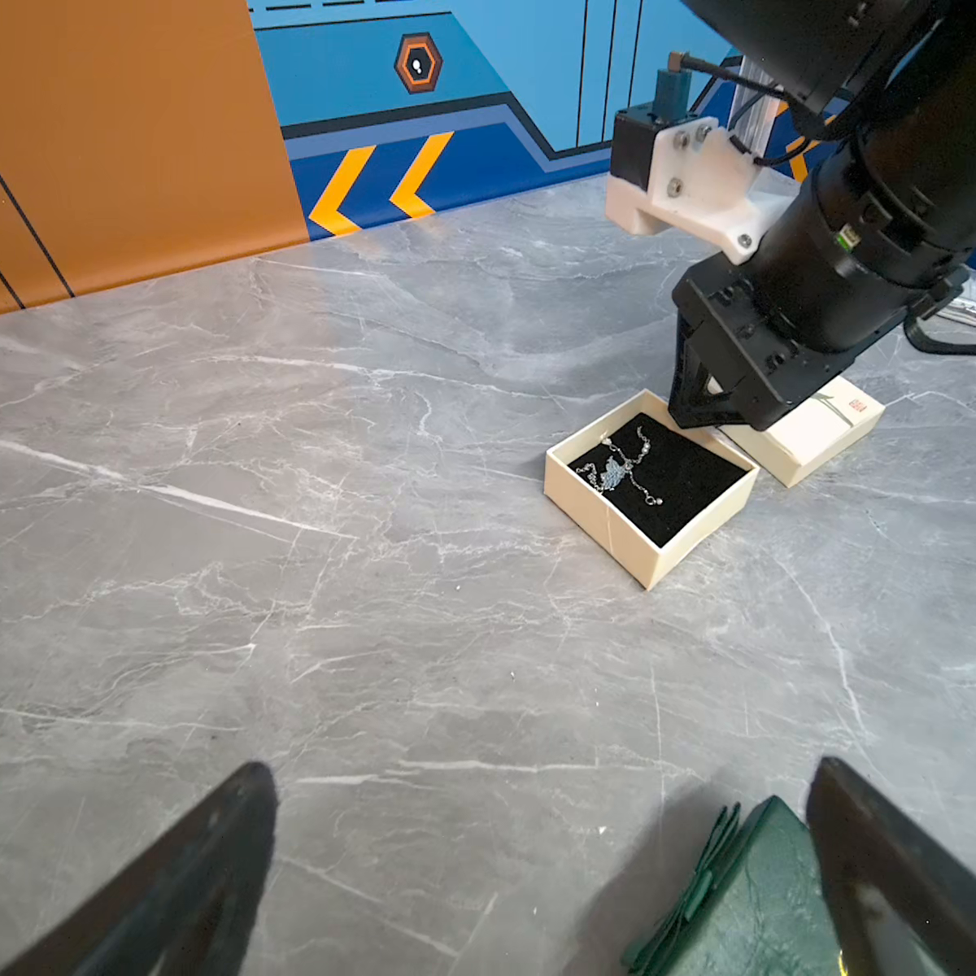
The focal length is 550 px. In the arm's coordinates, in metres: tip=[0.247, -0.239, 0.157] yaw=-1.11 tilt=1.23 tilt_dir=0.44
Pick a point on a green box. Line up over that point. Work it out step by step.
Green box: pixel (743, 887)
Where the gripper would land: (518, 917)
Error right in the picture ≈ 0.072 m
Error up in the picture ≈ 0.003 m
Picture right, in the arm's axes = (cos(yaw), sin(yaw)) = (cos(-1.11), sin(-1.11)) = (0.445, -0.896)
Picture up, in the arm's axes = (-sin(yaw), cos(yaw)) = (0.896, 0.445)
Move = error right × picture right + error up × picture up = 0.072 × (0.445, -0.896) + 0.003 × (0.896, 0.445) = (0.035, -0.063) m
Goal = tip + move = (0.247, -0.239) + (0.035, -0.063) = (0.282, -0.302) m
Distance to move = √(0.035² + (-0.063)²) = 0.072 m
Lined up already (within 0.02 m)? 0.072 ≥ 0.02, so no
